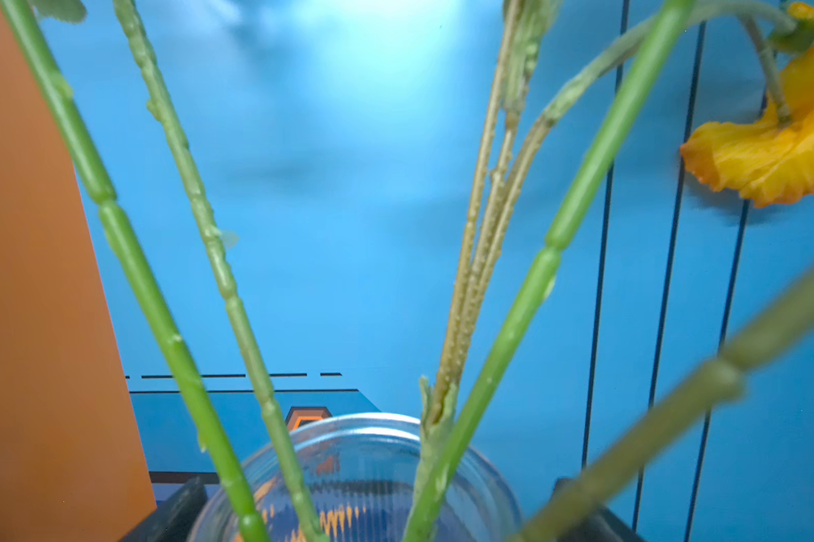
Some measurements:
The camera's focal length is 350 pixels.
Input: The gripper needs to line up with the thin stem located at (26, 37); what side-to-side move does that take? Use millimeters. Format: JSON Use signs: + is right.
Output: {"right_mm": -66}
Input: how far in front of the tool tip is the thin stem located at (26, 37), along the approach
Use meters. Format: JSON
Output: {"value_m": 0.018}
